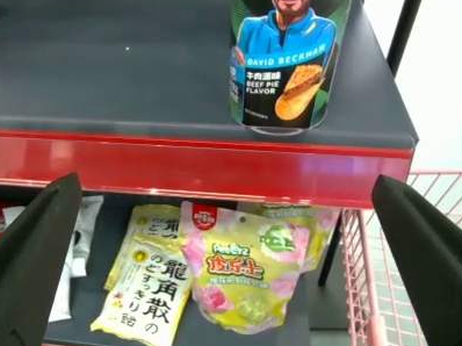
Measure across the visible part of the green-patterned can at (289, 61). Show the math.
True size: about 5.8 cm
Opposite edges: (231, 59), (334, 63)
Apparent size = sqrt((334 - 231)^2 + (63 - 59)^2) = 103 px
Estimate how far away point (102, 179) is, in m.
0.261
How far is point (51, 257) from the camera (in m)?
0.103
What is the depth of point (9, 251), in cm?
9.0
